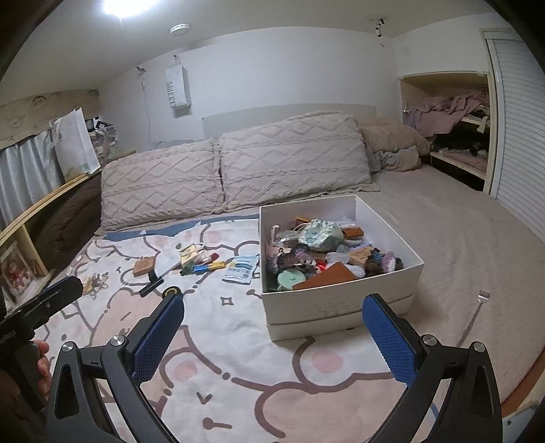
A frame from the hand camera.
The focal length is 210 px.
camera distance difference the spot at (107, 212) vs the spot at (362, 247): 351 millimeters
camera distance difference the spot at (313, 242) vs the spot at (307, 295): 127 millimeters
camera distance difference the spot at (379, 102) vs the spot at (184, 350): 806 millimeters
